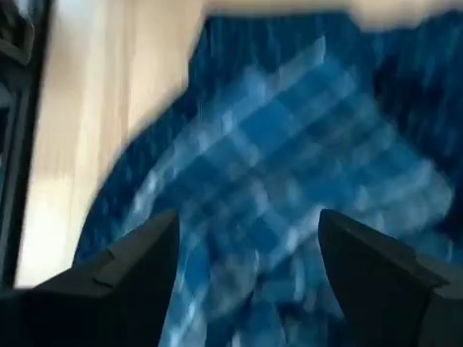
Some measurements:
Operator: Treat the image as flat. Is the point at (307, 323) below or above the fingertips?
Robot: Below.
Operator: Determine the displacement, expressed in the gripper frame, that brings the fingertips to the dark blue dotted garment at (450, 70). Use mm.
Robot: Right 113mm, up 46mm, forward 81mm.
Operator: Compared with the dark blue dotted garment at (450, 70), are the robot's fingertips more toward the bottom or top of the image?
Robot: Bottom.
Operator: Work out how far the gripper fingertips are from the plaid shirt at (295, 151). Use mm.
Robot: 92mm.
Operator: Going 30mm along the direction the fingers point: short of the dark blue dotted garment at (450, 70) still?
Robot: Yes.
